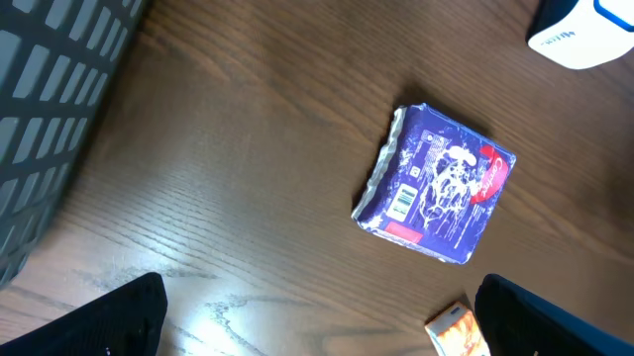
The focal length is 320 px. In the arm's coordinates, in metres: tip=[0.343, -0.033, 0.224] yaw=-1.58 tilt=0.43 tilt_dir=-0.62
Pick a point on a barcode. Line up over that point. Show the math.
Barcode: pixel (401, 204)
Spot straight below the gripper: (258, 188)
Error right in the image ~ 0.125 m
Error up in the image ~ -0.010 m
Image right, in the arm's axes = (cos(yaw), sin(yaw)) = (cos(-1.58), sin(-1.58)) = (-0.009, -1.000)
Image up, in the arm's axes = (-sin(yaw), cos(yaw)) = (1.000, -0.009)
Move = error right * image right + error up * image up = 0.125 * (-0.009, -1.000) + (-0.010) * (1.000, -0.009) = (-0.011, -0.125) m
Goal = tip + move = (0.343, -0.033) + (-0.011, -0.125) = (0.332, -0.158) m
Length of the move = sqrt((-0.011)**2 + (-0.125)**2) = 0.125 m
Lined up to begin with (within 0.02 m)? 0.125 >= 0.02, so no
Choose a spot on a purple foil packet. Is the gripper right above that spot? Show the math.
Purple foil packet: pixel (443, 167)
Spot straight below the gripper: (258, 188)
Error right in the image ~ 0.166 m
Error up in the image ~ 0.024 m
Image right, in the arm's axes = (cos(yaw), sin(yaw)) = (cos(-1.58), sin(-1.58)) = (-0.009, -1.000)
Image up, in the arm's axes = (-sin(yaw), cos(yaw)) = (1.000, -0.009)
Move = error right * image right + error up * image up = 0.166 * (-0.009, -1.000) + 0.024 * (1.000, -0.009) = (0.023, -0.166) m
Goal = tip + move = (0.343, -0.033) + (0.023, -0.166) = (0.366, -0.199) m
Length of the move = sqrt(0.023**2 + (-0.166)**2) = 0.168 m
Lined up (within 0.02 m)? 0.168 >= 0.02, so no
